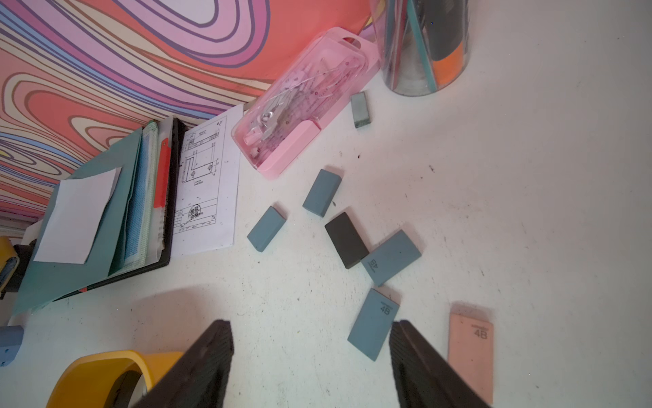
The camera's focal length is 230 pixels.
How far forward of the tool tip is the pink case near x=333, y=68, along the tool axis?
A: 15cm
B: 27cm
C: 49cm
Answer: B: 27cm
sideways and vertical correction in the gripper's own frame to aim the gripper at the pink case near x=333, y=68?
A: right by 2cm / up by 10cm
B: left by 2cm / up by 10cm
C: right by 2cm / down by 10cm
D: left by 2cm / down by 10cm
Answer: A: right by 2cm / up by 10cm
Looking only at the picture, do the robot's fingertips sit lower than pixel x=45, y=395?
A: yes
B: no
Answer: B: no
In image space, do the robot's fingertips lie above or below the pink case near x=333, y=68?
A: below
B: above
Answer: A: below
